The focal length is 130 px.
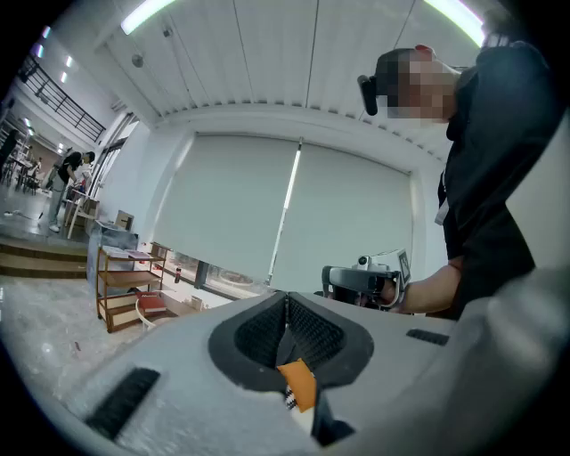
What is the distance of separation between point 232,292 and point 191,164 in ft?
6.130

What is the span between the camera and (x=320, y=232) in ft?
4.666

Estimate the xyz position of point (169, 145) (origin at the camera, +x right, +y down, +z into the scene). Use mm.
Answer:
(-1773, -1240, 1496)

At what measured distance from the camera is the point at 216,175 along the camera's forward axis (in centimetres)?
158.0

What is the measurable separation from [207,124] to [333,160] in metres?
1.980

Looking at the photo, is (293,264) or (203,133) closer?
(293,264)

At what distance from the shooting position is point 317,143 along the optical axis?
1651 millimetres

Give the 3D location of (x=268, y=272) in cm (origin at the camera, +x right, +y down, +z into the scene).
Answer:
(-17.5, 48.6, 134.6)

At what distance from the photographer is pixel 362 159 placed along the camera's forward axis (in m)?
1.608

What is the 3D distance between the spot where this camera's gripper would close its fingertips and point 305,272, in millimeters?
1320

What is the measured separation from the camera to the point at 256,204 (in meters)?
1.491

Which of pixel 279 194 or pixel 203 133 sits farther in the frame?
pixel 203 133

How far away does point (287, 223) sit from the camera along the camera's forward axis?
144.5cm

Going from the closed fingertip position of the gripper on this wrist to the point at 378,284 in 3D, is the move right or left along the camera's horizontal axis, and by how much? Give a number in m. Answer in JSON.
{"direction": "right", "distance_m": 0.152}

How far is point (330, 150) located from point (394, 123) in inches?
37.29

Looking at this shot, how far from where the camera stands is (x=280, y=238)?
1414mm

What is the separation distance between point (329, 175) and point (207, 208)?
1534 mm

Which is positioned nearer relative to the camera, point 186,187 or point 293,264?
point 293,264

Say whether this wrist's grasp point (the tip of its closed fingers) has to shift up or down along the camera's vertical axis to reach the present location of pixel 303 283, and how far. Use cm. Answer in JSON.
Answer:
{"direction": "down", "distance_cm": 54.1}

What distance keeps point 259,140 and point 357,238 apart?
1.800m

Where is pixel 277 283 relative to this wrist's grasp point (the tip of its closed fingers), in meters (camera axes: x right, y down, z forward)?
(-0.090, 0.540, 1.213)

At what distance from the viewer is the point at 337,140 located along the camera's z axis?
1.547 meters

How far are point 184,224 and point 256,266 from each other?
1059 millimetres

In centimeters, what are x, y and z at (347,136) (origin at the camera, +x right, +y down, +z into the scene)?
(81.0, -116.7, 146.9)

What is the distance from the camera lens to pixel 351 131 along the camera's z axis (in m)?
1.401
